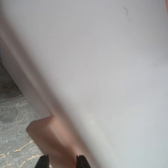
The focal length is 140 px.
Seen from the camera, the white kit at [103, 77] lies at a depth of 0.093 m.
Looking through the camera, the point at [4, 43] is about 0.071 m away.
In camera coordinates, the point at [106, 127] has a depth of 0.093 m.
